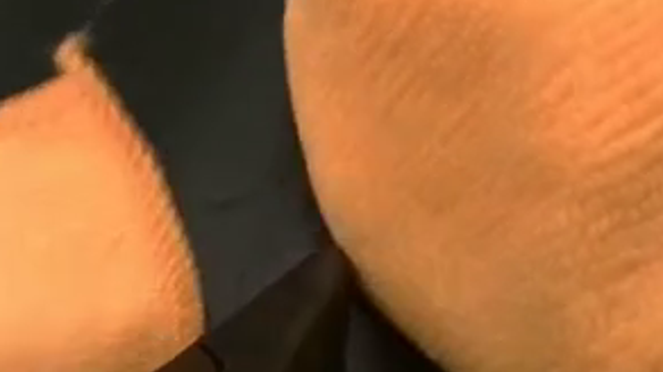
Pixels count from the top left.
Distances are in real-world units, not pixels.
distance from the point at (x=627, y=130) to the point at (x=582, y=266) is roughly 0.6 inches
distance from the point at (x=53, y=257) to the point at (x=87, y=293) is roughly 0.3 inches
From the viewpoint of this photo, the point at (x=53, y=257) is 4.5 inches away.
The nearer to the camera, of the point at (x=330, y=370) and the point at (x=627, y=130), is the point at (x=627, y=130).
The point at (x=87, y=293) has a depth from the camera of 4.4 inches.
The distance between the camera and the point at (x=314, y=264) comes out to 3.9 inches.
